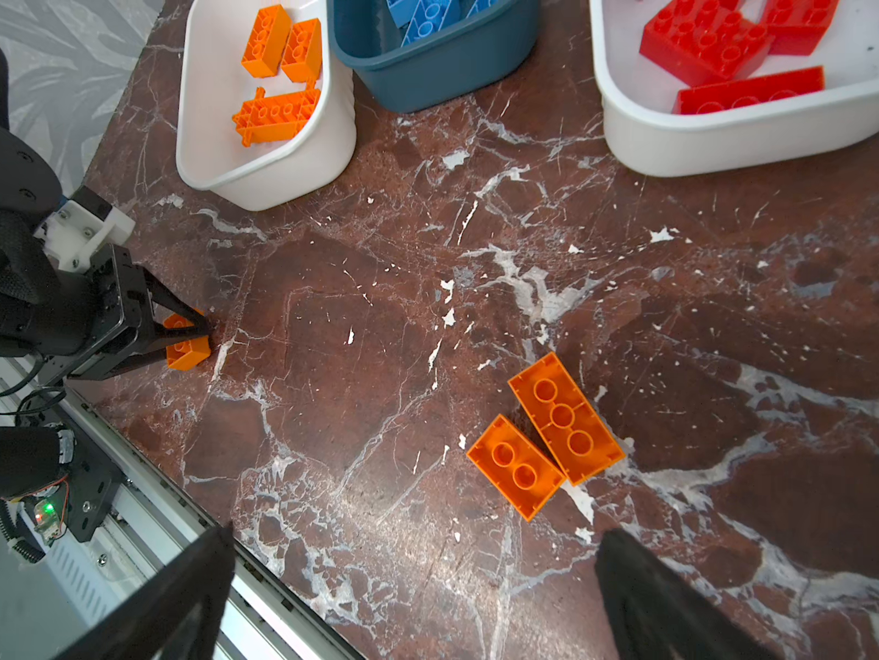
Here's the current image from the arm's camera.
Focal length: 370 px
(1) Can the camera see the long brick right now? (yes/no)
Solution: yes
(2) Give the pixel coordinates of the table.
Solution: x=353, y=320
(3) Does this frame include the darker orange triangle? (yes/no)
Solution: no
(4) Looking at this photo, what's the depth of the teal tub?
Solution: 28.5 cm
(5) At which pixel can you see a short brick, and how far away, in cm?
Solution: x=516, y=466, 21.5 cm
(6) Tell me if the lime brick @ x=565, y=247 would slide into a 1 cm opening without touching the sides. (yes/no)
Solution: not in frame
